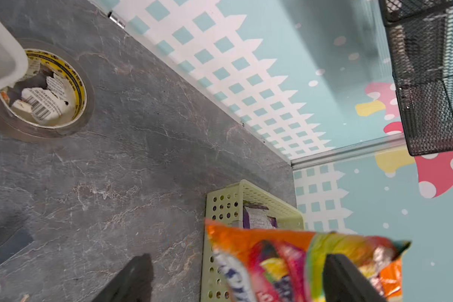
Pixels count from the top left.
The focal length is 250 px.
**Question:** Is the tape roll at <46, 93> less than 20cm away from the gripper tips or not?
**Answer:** no

